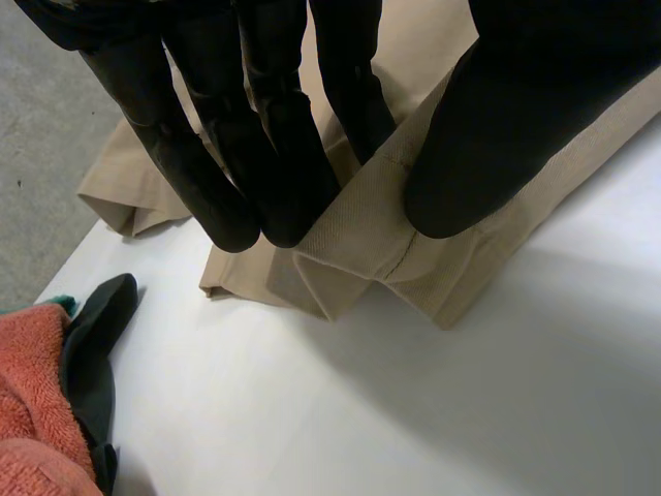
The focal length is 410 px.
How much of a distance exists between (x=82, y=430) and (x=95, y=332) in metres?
0.079

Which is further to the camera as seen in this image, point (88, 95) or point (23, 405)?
point (88, 95)

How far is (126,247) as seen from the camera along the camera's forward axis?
0.411m

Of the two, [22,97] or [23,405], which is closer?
[23,405]

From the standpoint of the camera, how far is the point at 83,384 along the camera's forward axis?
0.821 ft

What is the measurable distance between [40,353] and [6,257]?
0.392 meters

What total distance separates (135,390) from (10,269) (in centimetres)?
42.3

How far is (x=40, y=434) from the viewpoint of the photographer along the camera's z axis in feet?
0.665

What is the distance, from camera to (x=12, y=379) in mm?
218

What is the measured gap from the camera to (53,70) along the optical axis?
0.513 m

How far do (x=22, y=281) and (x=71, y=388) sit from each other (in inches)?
15.90

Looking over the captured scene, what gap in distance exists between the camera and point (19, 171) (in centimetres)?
51.4

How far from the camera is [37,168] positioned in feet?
1.725

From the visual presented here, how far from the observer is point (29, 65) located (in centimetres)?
49.8

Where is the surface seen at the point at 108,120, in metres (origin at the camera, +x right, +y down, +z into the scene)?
(-0.311, -0.184, 0.563)

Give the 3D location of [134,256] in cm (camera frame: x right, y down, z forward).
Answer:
(-18.6, 0.5, 38.2)

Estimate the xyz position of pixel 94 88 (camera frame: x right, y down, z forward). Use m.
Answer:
(-0.321, -0.221, 0.543)

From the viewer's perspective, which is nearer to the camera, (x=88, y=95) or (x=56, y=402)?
(x=56, y=402)

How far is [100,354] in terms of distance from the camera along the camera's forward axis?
0.916ft

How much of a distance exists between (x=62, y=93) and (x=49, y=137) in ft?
0.199

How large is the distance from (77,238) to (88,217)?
33 mm
